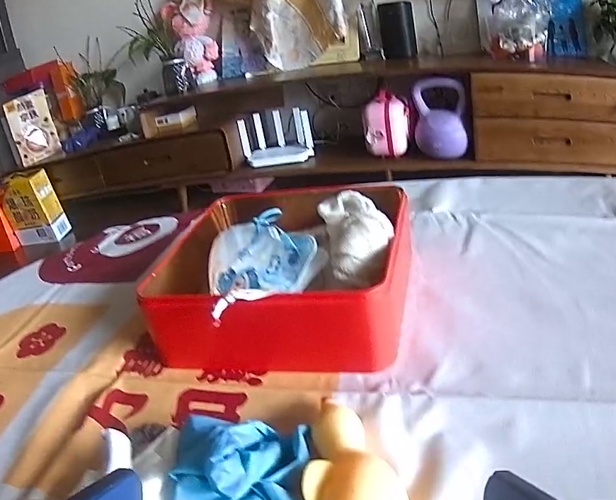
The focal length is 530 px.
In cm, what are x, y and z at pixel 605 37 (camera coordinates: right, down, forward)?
(99.5, -78.1, 150.5)

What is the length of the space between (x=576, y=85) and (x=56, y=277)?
4.887 feet

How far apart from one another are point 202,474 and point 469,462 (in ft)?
0.462

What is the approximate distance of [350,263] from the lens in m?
0.370

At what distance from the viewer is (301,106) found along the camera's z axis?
6.461ft

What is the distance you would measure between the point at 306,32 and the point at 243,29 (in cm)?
27.1

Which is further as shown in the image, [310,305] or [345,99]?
[345,99]

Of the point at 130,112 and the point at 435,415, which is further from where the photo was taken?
the point at 130,112

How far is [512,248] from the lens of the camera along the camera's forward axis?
0.458 meters

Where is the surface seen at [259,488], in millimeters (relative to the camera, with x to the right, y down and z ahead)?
(-24, 113, 233)

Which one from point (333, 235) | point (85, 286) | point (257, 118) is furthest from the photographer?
point (257, 118)

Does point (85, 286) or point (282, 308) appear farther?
point (85, 286)

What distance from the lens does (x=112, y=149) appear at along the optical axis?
196.9cm

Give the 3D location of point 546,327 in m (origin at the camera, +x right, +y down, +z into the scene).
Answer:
(0.173, 0.050, 0.351)

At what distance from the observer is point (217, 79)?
2.004 meters

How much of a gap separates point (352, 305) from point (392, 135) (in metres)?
1.464

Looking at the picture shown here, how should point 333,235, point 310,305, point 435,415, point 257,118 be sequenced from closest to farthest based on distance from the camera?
point 435,415 < point 310,305 < point 333,235 < point 257,118

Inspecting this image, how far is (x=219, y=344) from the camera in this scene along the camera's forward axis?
35.9 cm

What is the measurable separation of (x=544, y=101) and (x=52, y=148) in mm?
1982

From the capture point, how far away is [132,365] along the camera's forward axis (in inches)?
15.51

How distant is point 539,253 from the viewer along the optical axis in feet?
1.459

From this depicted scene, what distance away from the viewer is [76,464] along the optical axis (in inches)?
11.87

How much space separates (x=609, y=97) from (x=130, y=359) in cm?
156.2
